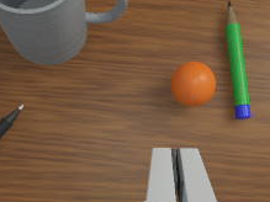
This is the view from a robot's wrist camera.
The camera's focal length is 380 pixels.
The point at <213, 114> appears at a camera distance of 38 centimeters.
Seen from the camera, the ball at <192, 84> lies at a depth of 34 centimeters.
The point at <64, 115> lies at roughly 36 centimeters from the camera.
Going straight from the point at <49, 144> to the ball at <192, 84> covers 14 centimeters.
The picture puts the point at <228, 123> at a depth of 37 centimeters.
A string stretched from the point at <0, 131> to the point at <64, 115> would measure 6 centimeters.
The distance between the lens and the point at <4, 105> is 36 centimeters.
